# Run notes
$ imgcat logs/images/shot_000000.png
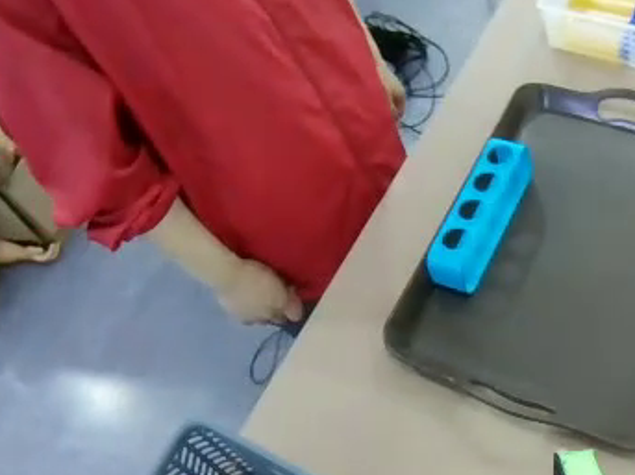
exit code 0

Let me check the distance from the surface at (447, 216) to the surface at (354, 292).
Straight line: 0.130 m.
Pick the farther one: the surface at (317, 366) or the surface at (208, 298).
My answer is the surface at (208, 298).
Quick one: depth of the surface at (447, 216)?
The camera is 0.724 m from the surface at (447, 216).
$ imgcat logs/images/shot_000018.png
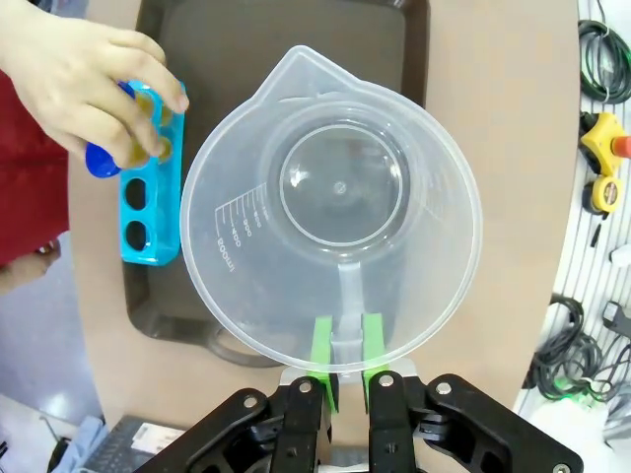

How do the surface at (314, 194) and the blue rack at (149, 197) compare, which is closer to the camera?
The surface at (314, 194) is nearer the lens.
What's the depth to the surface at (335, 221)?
Close to 0.202 m.
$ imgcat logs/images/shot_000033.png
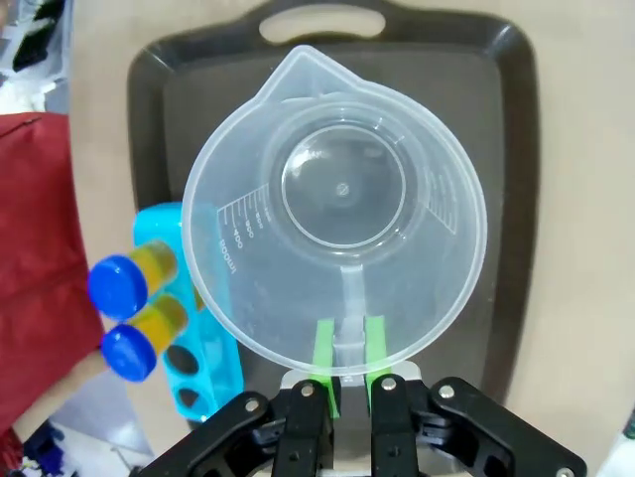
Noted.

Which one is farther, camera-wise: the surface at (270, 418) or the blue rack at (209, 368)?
That's the blue rack at (209, 368).
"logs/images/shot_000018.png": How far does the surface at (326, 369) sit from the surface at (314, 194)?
That's roughly 0.109 m.
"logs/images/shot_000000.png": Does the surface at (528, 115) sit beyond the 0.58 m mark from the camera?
yes
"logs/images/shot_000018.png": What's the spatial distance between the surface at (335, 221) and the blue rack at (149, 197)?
~0.183 m
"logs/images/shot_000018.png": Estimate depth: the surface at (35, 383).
About 1.490 m from the camera.
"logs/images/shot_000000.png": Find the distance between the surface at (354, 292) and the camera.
I'd say 0.724 m.
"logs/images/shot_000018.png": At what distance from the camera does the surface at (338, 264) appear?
0.191 m from the camera.
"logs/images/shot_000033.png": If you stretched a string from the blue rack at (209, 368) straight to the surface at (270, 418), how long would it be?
Roughly 0.161 m in a straight line.
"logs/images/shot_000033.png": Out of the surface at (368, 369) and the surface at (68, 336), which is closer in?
the surface at (368, 369)
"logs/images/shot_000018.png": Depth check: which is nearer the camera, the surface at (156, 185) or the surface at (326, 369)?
The surface at (326, 369) is closest.
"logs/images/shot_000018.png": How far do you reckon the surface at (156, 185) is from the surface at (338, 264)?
Roughly 0.190 m in a straight line.
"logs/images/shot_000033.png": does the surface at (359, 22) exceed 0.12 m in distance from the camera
yes
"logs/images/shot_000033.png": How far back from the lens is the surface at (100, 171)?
0.271 m, roughly.
